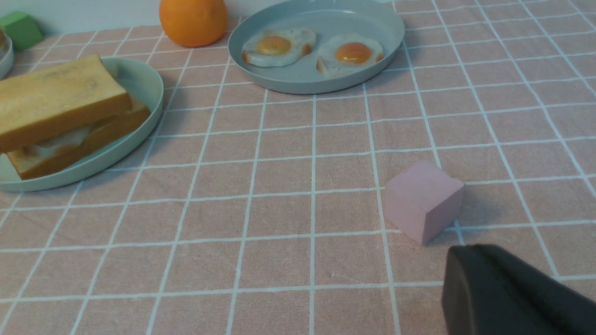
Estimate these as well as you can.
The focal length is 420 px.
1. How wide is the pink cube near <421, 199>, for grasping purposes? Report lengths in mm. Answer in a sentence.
The real width of the pink cube near <421, 199> is roughly 47 millimeters.
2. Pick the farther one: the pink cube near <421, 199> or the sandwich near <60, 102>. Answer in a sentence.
In this photo, of the pink cube near <421, 199> and the sandwich near <60, 102>, the more distant one is the sandwich.
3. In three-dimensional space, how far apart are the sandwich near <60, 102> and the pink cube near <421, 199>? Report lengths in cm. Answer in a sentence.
Measured point to point, the sandwich near <60, 102> and the pink cube near <421, 199> are 30.2 centimeters apart.
